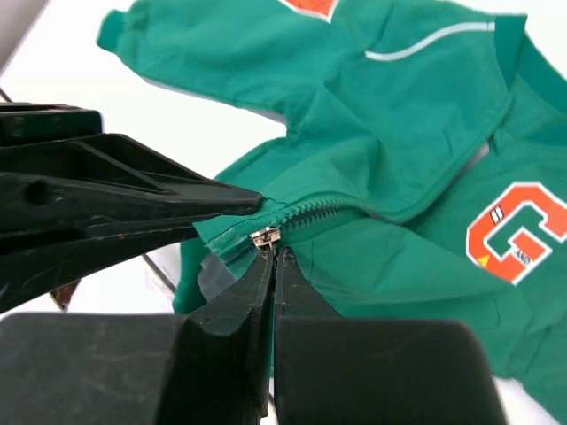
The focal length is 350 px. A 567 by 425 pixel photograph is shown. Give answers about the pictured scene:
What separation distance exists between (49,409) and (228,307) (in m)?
0.055

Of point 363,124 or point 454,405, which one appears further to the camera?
point 363,124

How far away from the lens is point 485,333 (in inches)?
11.15

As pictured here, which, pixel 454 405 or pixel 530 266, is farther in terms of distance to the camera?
pixel 530 266

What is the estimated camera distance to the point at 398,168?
14.05 inches

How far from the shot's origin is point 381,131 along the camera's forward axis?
0.373m

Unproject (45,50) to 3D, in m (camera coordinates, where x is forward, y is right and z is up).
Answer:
(0.544, -0.389, 0.252)

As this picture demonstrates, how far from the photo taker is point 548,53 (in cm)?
35.3

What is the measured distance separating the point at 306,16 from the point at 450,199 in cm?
26.7

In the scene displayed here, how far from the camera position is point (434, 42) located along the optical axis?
0.360 meters

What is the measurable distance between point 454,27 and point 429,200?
18.4 cm

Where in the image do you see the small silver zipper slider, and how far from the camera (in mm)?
(265, 236), 146 mm

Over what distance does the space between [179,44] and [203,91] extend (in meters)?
0.065

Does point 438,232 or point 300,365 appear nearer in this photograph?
point 300,365

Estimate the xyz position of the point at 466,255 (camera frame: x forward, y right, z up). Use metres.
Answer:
(0.329, 0.167, -0.043)

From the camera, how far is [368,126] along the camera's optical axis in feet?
1.217

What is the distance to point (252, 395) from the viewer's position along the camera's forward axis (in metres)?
0.065

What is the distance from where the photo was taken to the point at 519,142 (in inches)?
13.67
